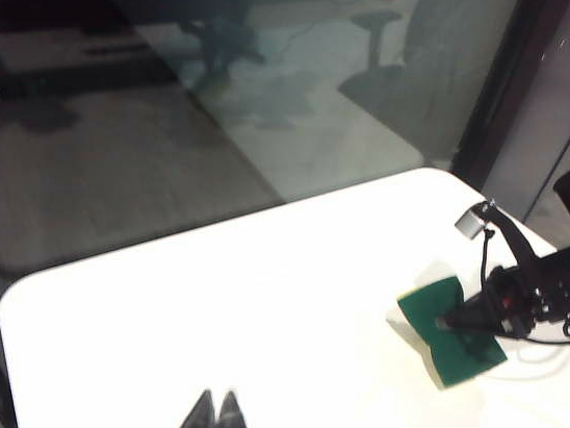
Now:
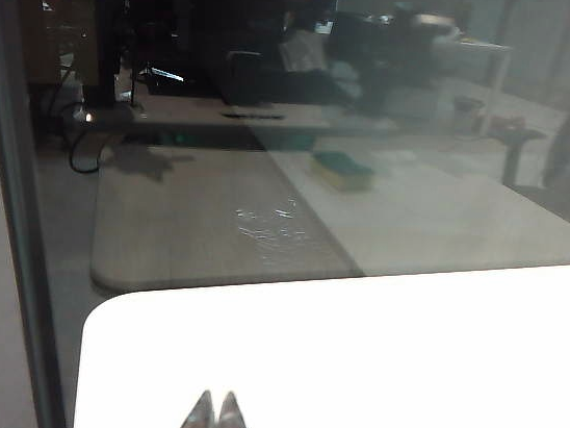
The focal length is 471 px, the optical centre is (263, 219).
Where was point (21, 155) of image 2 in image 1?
out of view
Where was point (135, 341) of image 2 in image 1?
[44, 320]
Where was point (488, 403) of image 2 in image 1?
[306, 313]
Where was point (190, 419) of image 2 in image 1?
on the gripper
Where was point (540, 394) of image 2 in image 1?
[342, 298]
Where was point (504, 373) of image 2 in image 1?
[320, 286]
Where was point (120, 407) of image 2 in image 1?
[44, 376]
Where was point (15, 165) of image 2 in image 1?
out of view
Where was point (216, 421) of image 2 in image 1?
on the gripper
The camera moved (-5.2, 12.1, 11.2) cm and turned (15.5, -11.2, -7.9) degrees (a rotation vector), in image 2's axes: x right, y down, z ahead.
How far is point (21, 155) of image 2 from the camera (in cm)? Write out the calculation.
Same point in image 1: out of view, so can't triangulate
Depth ≈ 35.3 cm
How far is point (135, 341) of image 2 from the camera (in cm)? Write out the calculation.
Same point in image 1: (44, 320)
Lens distortion: small
With the camera's turn undone = (44, 320) rotated by (-15.5, 11.2, 7.9) degrees = (114, 425)
Shift in y = 425 - 341 = 84 px
Pixels from centre = 425 - 219 = 206 px
Depth = (focal length · move down - pixels from centre · move ahead) / shift = (471 · 12.1 - 206 · 11.2) / 84 = (5699.1 - 2307.2) / 84 = 3391.9 / 84 = 40.4 cm
